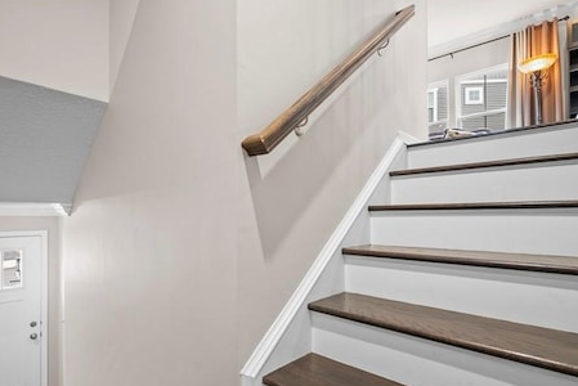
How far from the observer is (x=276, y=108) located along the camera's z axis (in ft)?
4.01

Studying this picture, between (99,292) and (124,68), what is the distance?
1196 millimetres

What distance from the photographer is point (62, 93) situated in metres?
1.70

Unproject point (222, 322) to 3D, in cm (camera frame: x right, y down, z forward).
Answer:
(-21, 40, 107)

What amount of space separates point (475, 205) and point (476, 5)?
13.3 ft

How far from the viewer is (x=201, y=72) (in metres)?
1.21

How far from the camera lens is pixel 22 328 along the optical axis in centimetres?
414

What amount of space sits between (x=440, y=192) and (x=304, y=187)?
0.70m

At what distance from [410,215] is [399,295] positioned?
37cm

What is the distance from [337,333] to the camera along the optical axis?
119 centimetres

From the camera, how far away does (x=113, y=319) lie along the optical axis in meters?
1.72

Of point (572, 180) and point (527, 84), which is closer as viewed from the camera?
point (572, 180)

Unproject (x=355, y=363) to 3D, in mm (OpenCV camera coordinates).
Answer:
(215, 558, 1152)

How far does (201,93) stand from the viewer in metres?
1.20

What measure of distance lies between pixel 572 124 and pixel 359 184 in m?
0.89

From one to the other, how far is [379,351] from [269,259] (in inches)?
17.4

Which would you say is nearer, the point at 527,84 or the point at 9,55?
the point at 9,55

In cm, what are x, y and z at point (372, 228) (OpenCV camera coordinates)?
(37, 16, 163)

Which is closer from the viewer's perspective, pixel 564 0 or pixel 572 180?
pixel 572 180

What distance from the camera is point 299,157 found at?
1303 millimetres

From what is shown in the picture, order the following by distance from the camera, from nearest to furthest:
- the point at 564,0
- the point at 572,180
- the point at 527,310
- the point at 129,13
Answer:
the point at 527,310, the point at 572,180, the point at 129,13, the point at 564,0

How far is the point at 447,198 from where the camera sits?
1.62m

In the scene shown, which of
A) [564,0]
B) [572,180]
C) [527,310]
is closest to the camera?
[527,310]
